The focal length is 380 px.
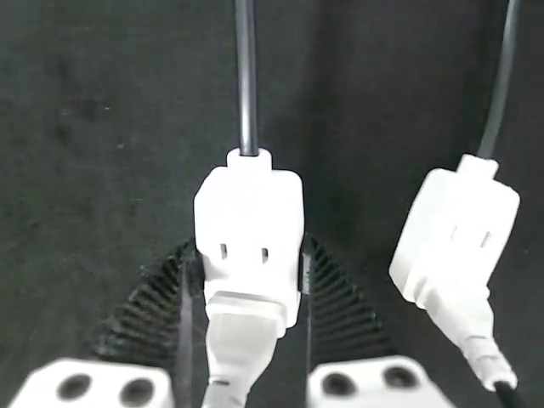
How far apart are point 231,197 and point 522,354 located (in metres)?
0.164

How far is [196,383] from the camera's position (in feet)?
0.582

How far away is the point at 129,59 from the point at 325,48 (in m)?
0.066

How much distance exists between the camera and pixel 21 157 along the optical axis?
14.0cm

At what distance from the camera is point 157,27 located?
0.128 meters

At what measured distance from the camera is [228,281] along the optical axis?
12.1 cm

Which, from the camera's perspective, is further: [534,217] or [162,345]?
[534,217]

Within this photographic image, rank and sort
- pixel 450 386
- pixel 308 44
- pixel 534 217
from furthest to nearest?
1. pixel 450 386
2. pixel 534 217
3. pixel 308 44

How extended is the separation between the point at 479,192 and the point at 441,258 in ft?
0.087

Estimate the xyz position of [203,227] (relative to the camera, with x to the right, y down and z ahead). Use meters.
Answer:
(-0.019, 0.009, 0.117)

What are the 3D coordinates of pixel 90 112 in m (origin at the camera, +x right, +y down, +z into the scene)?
(-0.062, -0.030, 0.136)

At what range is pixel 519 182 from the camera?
153 millimetres

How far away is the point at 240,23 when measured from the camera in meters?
0.102

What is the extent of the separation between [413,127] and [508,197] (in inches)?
1.58

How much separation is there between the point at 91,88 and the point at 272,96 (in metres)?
0.062

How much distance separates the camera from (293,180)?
11.6 cm

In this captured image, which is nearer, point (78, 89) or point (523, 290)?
point (78, 89)

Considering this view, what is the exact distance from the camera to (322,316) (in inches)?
3.75

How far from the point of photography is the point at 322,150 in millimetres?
144

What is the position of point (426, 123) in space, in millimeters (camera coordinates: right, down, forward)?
(59, -28, 143)

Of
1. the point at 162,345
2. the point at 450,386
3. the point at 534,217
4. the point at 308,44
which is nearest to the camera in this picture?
the point at 162,345

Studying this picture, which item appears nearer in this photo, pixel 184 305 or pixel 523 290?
pixel 184 305
